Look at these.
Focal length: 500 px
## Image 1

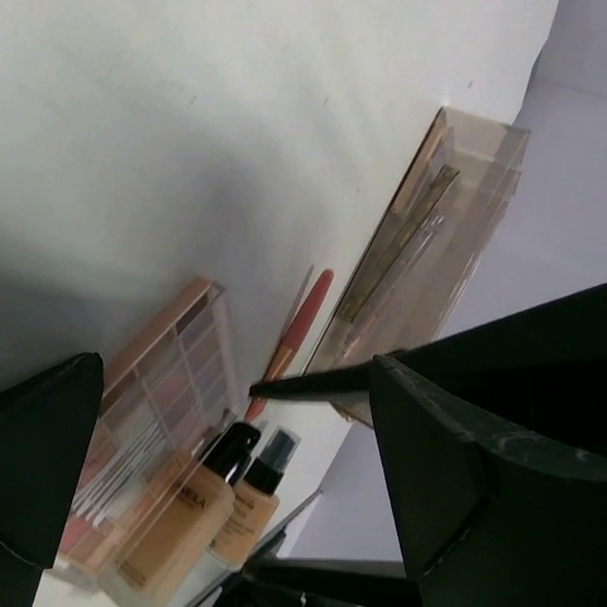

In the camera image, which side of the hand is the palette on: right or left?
left
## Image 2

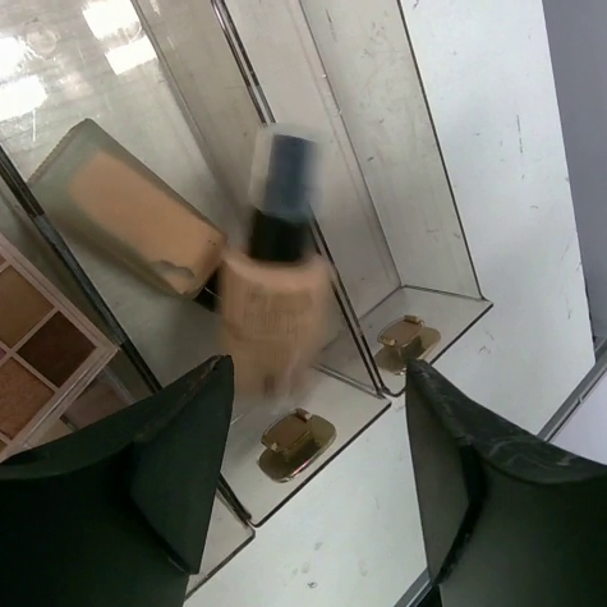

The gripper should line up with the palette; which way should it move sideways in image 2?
left
